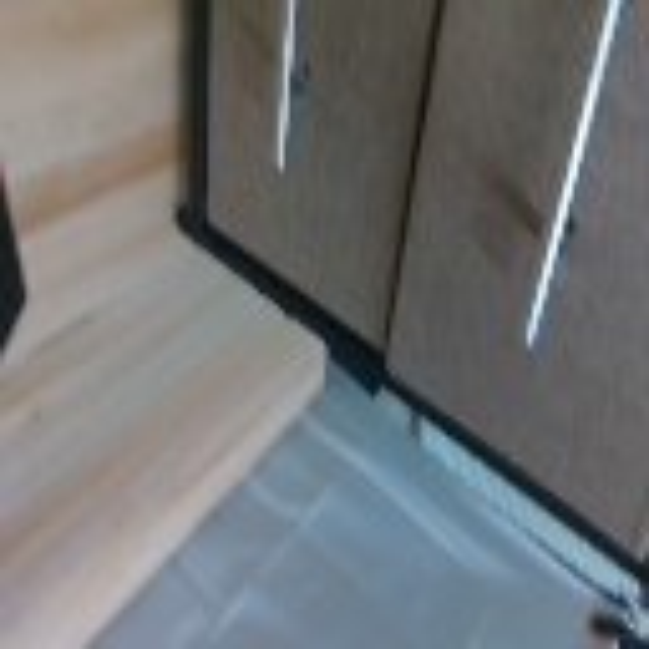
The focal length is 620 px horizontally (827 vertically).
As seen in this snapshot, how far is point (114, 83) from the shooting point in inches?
20.50

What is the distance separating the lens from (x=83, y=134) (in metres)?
0.510

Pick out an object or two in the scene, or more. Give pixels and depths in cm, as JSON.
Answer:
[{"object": "floor planks", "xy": [408, 550], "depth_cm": 87.5}]

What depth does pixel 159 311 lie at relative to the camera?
643 mm

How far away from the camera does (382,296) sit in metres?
0.504

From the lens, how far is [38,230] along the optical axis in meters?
0.499

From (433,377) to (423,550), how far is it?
452mm

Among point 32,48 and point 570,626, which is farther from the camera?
point 570,626

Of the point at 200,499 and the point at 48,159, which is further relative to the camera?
the point at 200,499

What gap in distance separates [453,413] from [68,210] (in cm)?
33.3

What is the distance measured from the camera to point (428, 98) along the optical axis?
1.420ft

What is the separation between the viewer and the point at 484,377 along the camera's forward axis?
17.92 inches

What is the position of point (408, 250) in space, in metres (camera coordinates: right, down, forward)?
(0.062, -0.041, 0.471)

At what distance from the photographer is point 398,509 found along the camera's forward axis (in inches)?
36.06

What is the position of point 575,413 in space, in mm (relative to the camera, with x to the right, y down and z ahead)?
(167, 45, 421)

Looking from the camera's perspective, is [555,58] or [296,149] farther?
[296,149]

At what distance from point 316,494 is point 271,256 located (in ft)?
1.326

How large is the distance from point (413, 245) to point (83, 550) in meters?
0.422
